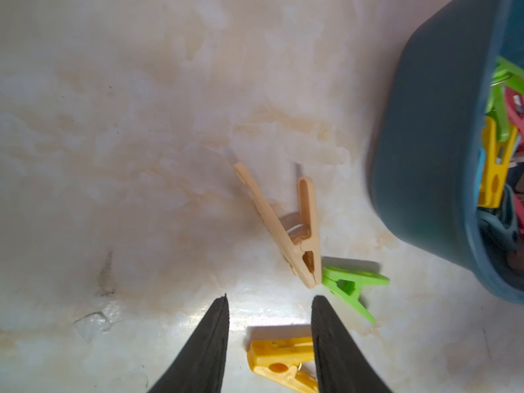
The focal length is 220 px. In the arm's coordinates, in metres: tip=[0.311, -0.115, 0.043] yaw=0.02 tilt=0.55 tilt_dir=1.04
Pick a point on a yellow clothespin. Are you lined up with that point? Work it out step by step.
Yellow clothespin: at (276, 357)
Going straight down, the gripper lands at: (249, 284)
Gap right in the image ≈ 0.011 m
Gap up in the image ≈ -0.034 m
Image right, in the arm's axes = (cos(yaw), sin(yaw)) = (cos(0.02), sin(0.02)) = (1.000, 0.020)
Image up, in the arm's axes = (-sin(yaw), cos(yaw)) = (-0.020, 1.000)
Move = gap right × image right + gap up × image up = 0.011 × (1.000, 0.020) + (-0.034) × (-0.020, 1.000) = (0.012, -0.034) m
Target = tip + move = (0.311, -0.115) + (0.012, -0.034) = (0.323, -0.149) m
Length of the move = √(0.012² + (-0.034)²) = 0.036 m
Lined up (within 0.02 m)? 0.036 ≥ 0.02, so no
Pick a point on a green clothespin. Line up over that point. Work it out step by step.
Green clothespin: at (345, 283)
Going straight down, the gripper lands at: (249, 284)
Gap right in the image ≈ 0.059 m
Gap up in the image ≈ -0.005 m
Image right, in the arm's axes = (cos(yaw), sin(yaw)) = (cos(0.02), sin(0.02)) = (1.000, 0.020)
Image up, in the arm's axes = (-sin(yaw), cos(yaw)) = (-0.020, 1.000)
Move = gap right × image right + gap up × image up = 0.059 × (1.000, 0.020) + (-0.005) × (-0.020, 1.000) = (0.059, -0.004) m
Target = tip + move = (0.311, -0.115) + (0.059, -0.004) = (0.370, -0.119) m
Length of the move = √(0.059² + (-0.004)²) = 0.059 m
Lined up already (within 0.02 m)? 0.059 ≥ 0.02, so no
